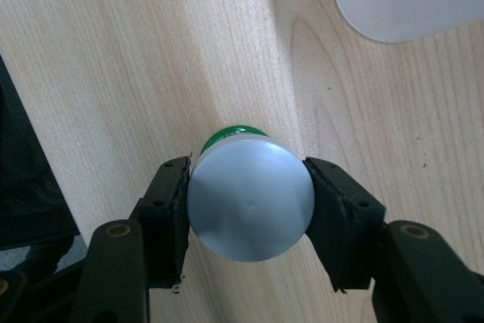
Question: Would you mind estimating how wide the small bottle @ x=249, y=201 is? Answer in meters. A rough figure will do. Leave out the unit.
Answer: 0.04

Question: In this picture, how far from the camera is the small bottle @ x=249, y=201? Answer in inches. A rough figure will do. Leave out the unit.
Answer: 3

